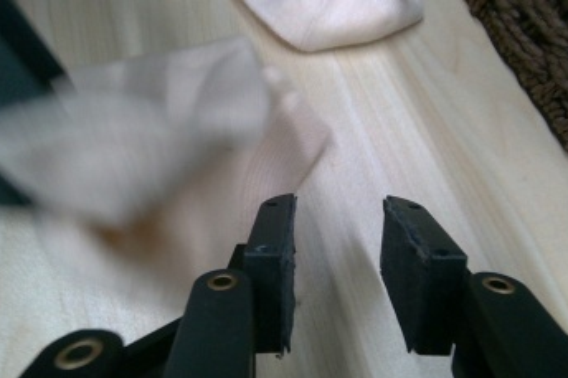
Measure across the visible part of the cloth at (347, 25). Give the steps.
True span ≈ 6.0 cm
Edge pixels: (268, 25), (408, 25)
Span in pixels = 408 - 268 = 140 px
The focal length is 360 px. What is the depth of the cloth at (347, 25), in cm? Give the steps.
Depth = focal length × true span / span in pixels = 360 × 6.0 / 140 = 15.4 cm
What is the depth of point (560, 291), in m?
0.118
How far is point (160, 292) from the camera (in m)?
0.107
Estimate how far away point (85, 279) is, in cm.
10.6
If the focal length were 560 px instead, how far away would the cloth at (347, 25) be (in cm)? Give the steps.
Depth = focal length × true span / span in pixels = 560 × 6.0 / 140 = 24.0 cm
